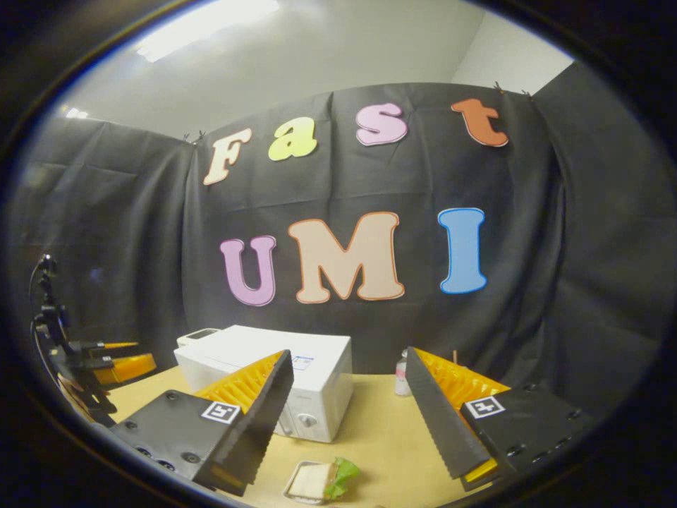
Operator: Find the real distance, not the image one, between pixel (263, 116) and pixel (254, 196). [centimetres]
Robot: 51.2 cm
Operator: Is it the case that pixel (254, 196) is closer to the camera than pixel (431, 347)?
Robot: nope
Operator: What's the camera's distance to pixel (308, 160) in centimetres?
Robot: 77.4 cm
